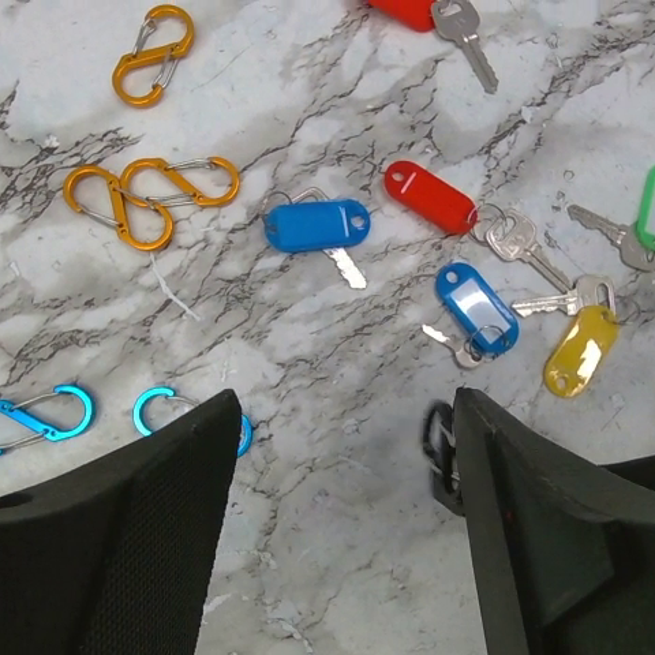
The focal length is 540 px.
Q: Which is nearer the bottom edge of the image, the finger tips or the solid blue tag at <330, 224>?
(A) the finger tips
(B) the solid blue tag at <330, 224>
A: A
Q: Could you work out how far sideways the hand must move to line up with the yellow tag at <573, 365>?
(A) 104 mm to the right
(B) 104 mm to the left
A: A
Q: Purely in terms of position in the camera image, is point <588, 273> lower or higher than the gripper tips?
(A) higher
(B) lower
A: A
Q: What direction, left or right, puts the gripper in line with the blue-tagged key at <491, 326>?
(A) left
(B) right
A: B
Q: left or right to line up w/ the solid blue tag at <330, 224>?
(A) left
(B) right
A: A
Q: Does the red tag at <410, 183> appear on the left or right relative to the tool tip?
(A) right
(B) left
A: A
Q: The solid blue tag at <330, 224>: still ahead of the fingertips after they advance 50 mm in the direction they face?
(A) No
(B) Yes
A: B
